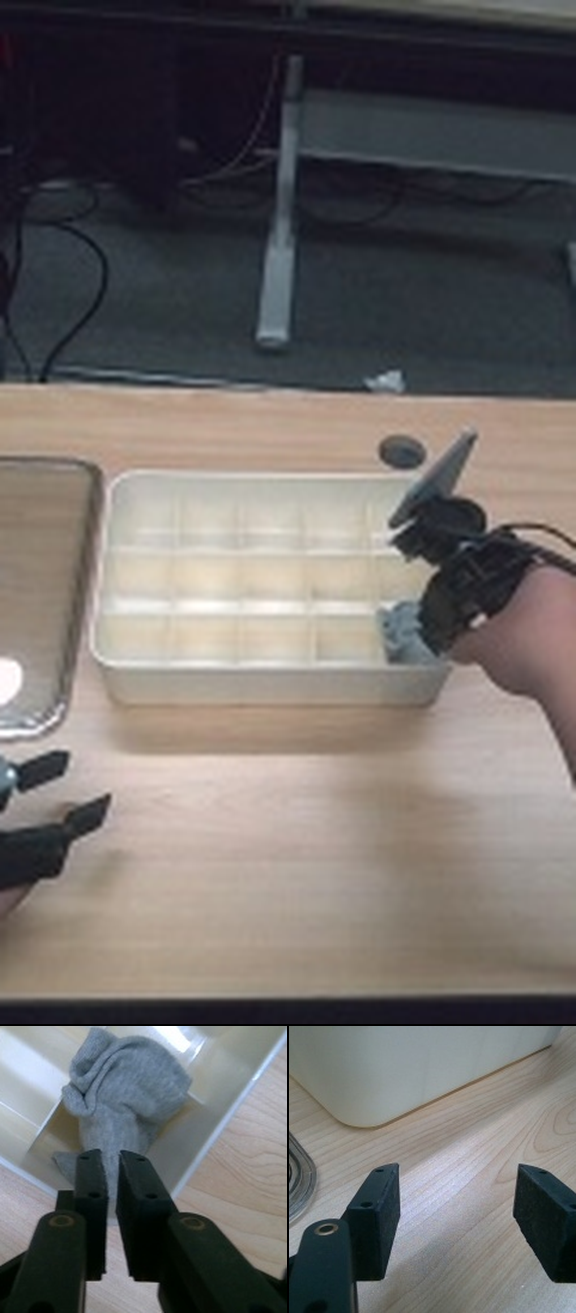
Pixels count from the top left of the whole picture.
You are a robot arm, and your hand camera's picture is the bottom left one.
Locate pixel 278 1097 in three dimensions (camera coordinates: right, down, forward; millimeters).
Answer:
(83, -46, 206)

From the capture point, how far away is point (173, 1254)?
70 millimetres

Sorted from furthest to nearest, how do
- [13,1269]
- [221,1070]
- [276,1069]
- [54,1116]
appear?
[276,1069] → [54,1116] → [221,1070] → [13,1269]

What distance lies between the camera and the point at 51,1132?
0.588 feet

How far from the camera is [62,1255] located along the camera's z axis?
0.058 metres

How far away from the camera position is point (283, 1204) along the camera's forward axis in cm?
22.2

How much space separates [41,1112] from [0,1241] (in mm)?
92

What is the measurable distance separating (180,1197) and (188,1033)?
0.335 ft

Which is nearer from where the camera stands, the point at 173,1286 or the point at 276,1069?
the point at 173,1286

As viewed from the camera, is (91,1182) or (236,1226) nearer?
(91,1182)

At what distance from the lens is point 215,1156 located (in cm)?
20.6

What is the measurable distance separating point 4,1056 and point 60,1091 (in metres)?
0.039

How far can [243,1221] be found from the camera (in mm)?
218

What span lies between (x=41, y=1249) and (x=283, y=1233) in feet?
0.668

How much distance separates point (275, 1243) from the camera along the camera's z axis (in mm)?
226

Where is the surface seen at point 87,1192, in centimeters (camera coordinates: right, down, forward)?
(-1.5, 0.6, 7.7)

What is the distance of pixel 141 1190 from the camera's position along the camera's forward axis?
79mm
